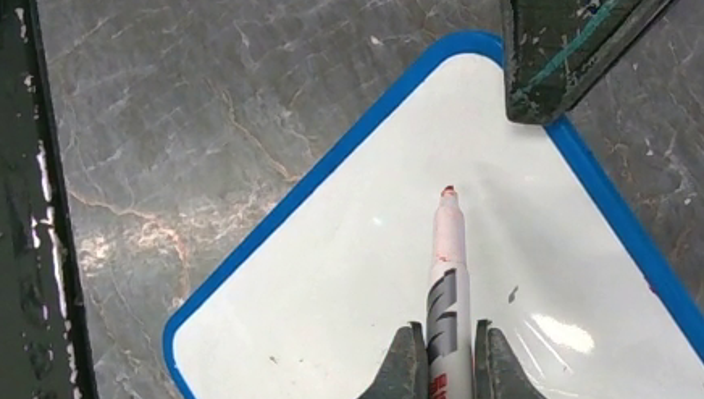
The 3D distance between point column 349, row 188 and point column 603, row 309 comes to 89 millimeters.
The distance of the white marker at column 448, row 294 from point column 230, row 335 is about 148 millimeters.
Comparing point column 349, row 188 with the white marker at column 448, row 294, the nearer to the camera is the white marker at column 448, row 294.
Straight-line distance, point column 674, row 330 to point column 389, row 377: 102 millimeters.
Relative to the camera, point column 341, row 362 sits at a depth of 246 millimeters.
The camera sees point column 389, row 377 at a depth of 108 millimeters.
